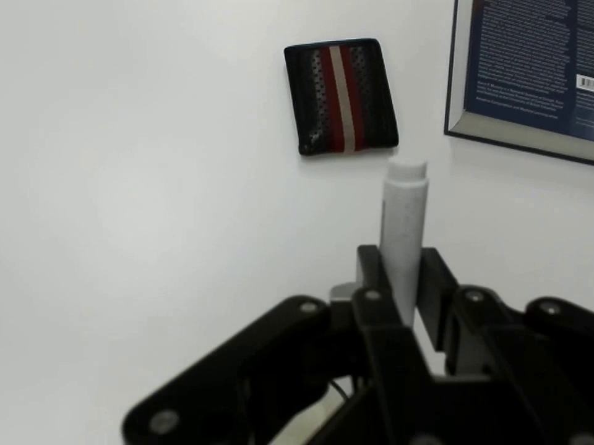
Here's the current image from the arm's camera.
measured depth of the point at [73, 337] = 0.35 metres.
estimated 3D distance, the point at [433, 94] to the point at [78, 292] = 0.36 metres.
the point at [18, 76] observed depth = 0.40 metres.
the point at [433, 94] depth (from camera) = 0.44 metres.
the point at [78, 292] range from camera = 0.36 metres.
